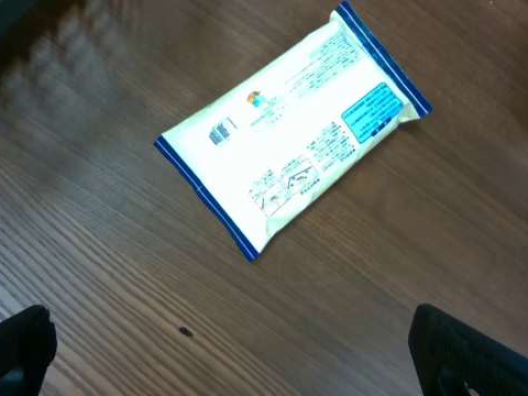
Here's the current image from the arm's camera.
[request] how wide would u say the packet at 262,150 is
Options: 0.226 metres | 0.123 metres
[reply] 0.123 metres
